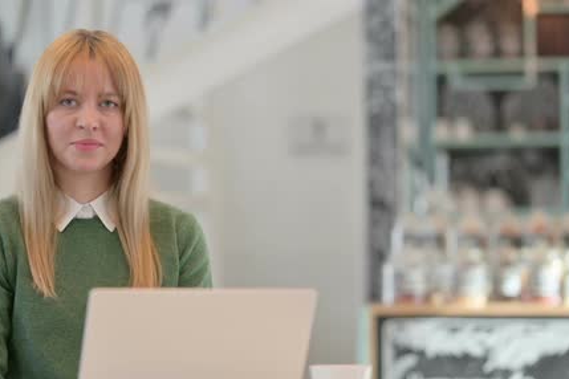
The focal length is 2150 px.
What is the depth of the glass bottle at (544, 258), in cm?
674.3
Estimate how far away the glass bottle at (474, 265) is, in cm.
680.9
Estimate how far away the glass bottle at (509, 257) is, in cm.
685.8
